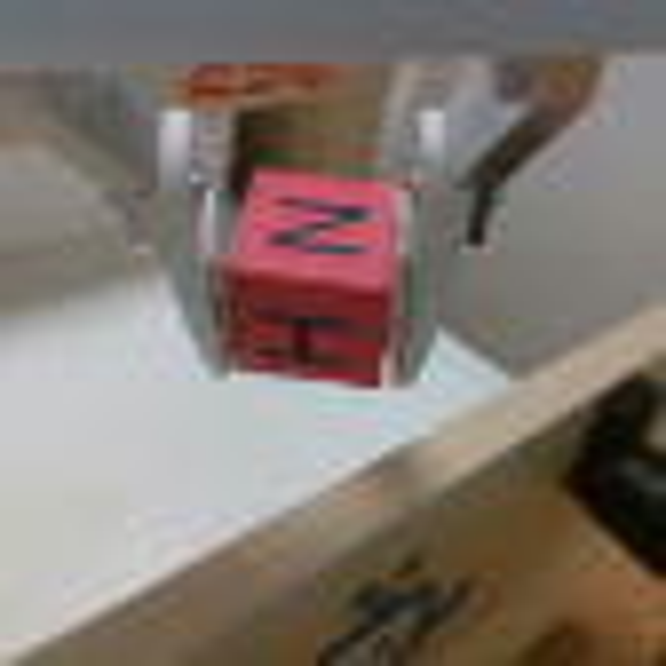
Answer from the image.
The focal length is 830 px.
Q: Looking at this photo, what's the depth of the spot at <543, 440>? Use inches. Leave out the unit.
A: 8.7
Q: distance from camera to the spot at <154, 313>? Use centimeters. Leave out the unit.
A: 33.5
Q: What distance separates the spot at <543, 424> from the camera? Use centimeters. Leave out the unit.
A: 21.5
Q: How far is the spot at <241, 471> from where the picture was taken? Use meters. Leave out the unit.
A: 0.273
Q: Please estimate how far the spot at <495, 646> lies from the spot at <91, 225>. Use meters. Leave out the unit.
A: 0.241
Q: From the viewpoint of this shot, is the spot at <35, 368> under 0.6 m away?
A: yes
